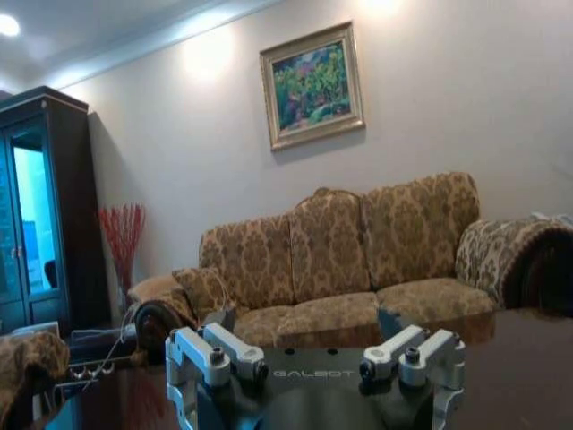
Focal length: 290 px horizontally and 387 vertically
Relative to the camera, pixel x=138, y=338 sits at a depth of 174.7 cm.
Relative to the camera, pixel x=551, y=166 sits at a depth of 209.9 cm.
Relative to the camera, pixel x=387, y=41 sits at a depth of 234.1 cm.
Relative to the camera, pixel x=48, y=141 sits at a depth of 247.3 cm.
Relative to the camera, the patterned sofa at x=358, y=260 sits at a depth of 204.7 cm.
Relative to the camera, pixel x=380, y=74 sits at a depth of 234.9 cm.
